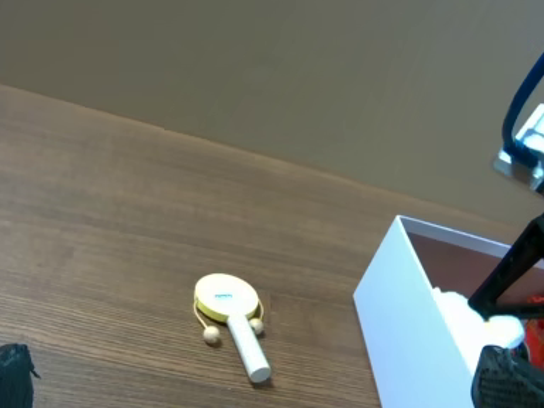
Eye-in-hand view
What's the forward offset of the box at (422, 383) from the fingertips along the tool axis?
Looks like 12.9 centimetres.

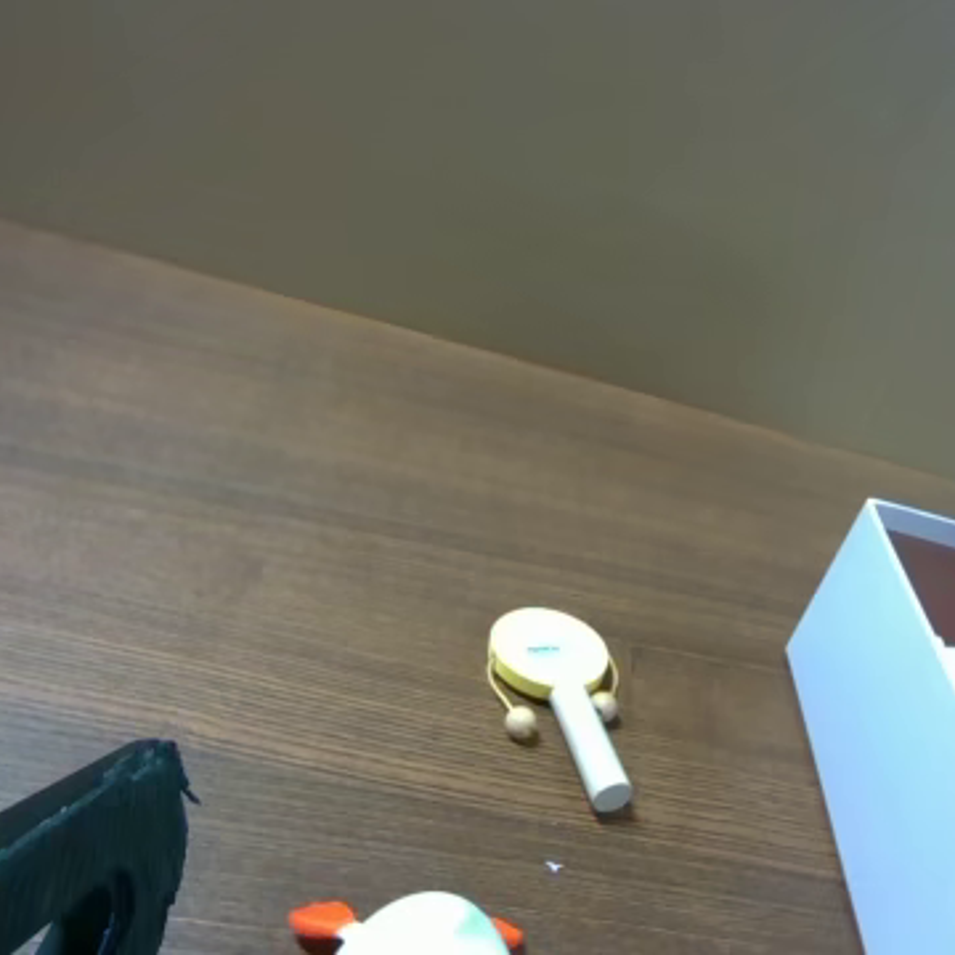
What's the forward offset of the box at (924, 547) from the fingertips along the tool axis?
Looks like 25.4 centimetres.

